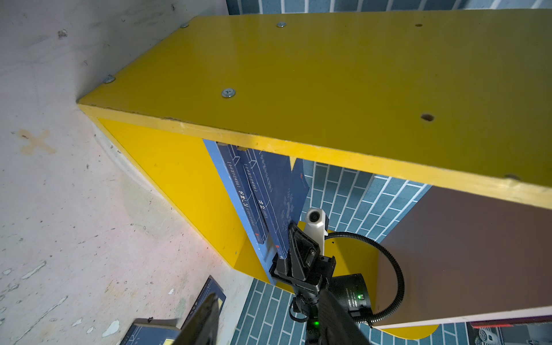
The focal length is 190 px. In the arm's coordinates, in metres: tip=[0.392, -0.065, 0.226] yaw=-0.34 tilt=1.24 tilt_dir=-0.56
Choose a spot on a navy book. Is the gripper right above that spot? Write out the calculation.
Navy book: pixel (228, 150)
Going straight down, the gripper lands at: (15, 196)
Gap right in the image: about 0.070 m
Gap up in the image: about 0.028 m
Image right, in the arm's axes = (cos(yaw), sin(yaw)) = (cos(-0.34), sin(-0.34)) = (0.943, -0.333)
Image up, in the arm's axes = (-sin(yaw), cos(yaw)) = (0.333, 0.943)
Move = gap right * image right + gap up * image up = 0.070 * (0.943, -0.333) + 0.028 * (0.333, 0.943) = (0.075, 0.003) m
New position = tip + move = (0.392, -0.065) + (0.075, 0.003) = (0.467, -0.062) m
Distance to move = sqrt(0.075^2 + 0.003^2) = 0.075 m
Lined up (within 0.02 m)? 0.075 >= 0.02, so no
